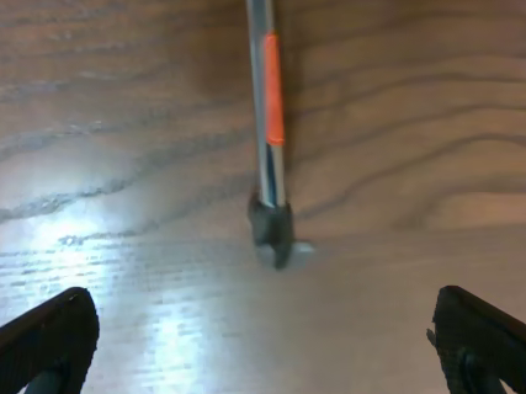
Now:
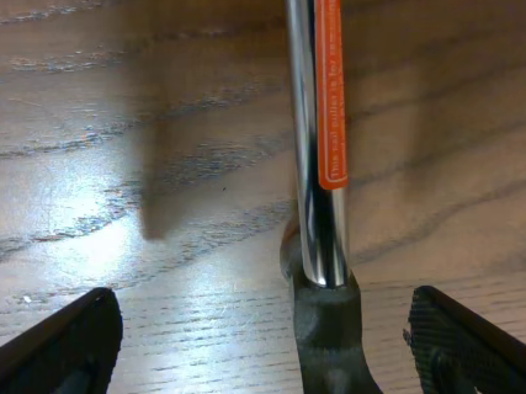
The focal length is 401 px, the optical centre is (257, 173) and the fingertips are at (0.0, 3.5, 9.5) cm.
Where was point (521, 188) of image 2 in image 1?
[407, 167]
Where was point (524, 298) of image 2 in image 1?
[420, 249]
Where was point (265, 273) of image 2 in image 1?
[236, 225]
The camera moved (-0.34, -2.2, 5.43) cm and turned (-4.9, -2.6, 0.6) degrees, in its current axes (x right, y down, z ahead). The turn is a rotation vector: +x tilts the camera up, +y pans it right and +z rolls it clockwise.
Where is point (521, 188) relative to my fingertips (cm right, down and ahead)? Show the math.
Same point in image 1: (407, 167)
Lens distortion: small
Without the rotation = (407, 167) rotated by (4.9, 2.6, -0.6) degrees = (429, 130)
Shift in x = 429 - 521 = -92 px
Pixels from centre = 429 - 257 = 172 px
Depth = (focal length * move right - pixels from centre * move ahead) / shift = (401 * (-0.34) - 172 * 5.43) / (-92) = (-136.34 - 933.96) / (-92) = -1070.3 / (-92) = 11.6 cm
Right of the camera = (x - centre x) * depth / focal length = (521 - 257) * 11.6 / 401 = 7.6 cm
Down from the camera = (y - centre y) * depth / focal length = (188 - 173) * 11.6 / 401 = 0.4 cm
Offset = (right, down, depth) - fingertips = (7.6, 0.4, 11.6) - (0.0, 3.5, 9.5) = (7.6, -3.1, 2.1) cm
Between the fingers? no
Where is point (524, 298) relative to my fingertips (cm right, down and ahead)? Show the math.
Same point in image 1: (420, 249)
Lens distortion: small
Without the rotation = (420, 249) rotated by (4.9, 2.6, -0.6) degrees = (440, 213)
Shift in y = 213 - 298 = -85 px
Pixels from centre = 213 - 173 = 40 px
Depth = (focal length * move down - pixels from centre * move ahead) / shift = (401 * (-2.2) - 40 * 5.43) / (-85) = (-882.2 - 217.2) / (-85) = -1099.4 / (-85) = 12.9 cm
Right of the camera = (x - centre x) * depth / focal length = (524 - 257) * 12.9 / 401 = 8.6 cm
Down from the camera = (y - centre y) * depth / focal length = (298 - 173) * 12.9 / 401 = 4.0 cm
Offset = (right, down, depth) - fingertips = (8.6, 4.0, 12.9) - (0.0, 3.5, 9.5) = (8.6, 0.5, 3.4) cm
Between the fingers? no
